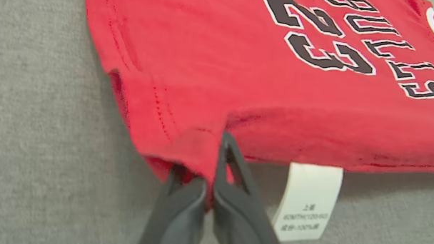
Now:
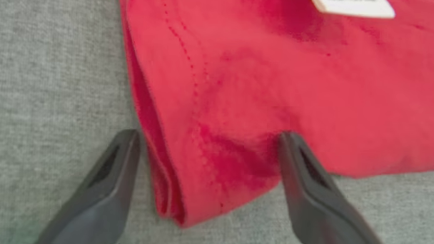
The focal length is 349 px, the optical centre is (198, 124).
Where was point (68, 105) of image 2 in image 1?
[74, 150]
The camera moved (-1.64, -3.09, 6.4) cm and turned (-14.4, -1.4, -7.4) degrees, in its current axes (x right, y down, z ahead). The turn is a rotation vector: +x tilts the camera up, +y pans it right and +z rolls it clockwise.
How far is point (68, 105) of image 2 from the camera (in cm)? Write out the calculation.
In image 1: (74, 150)
Lens distortion: small
Corrected for the turn = (74, 150) rotated by (14.4, 1.4, 7.4) degrees = (85, 46)
Disparity in y = 46 - 105 = -59 px
Pixels from centre = 46 - 124 = -78 px
Depth = (focal length * move down - pixels from centre * move ahead) / disparity = (349 * (-3.09) - (-78) * 6.4) / (-59) = (-1078.41 - (-499.2)) / (-59) = -579.21 / (-59) = 9.8 cm
